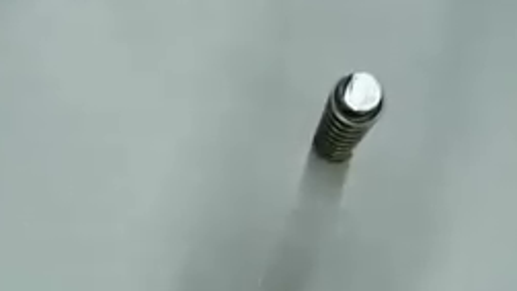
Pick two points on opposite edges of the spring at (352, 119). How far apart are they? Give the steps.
Real span ≈ 1.4 cm
Endpoints: (324, 105), (370, 128)
Apparent span = √((370 - 324)² + (128 - 105)²) = 51 px
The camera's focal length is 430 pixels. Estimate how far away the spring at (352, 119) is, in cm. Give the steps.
Depth = focal length × real span / apparent span = 430 × 1.4 / 51 = 11.8 cm
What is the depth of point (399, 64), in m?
0.172
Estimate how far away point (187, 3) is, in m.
0.184
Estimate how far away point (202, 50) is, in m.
0.179
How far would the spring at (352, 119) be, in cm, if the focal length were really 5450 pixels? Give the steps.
Depth = focal length × real span / apparent span = 5450 × 1.4 / 51 = 149.6 cm
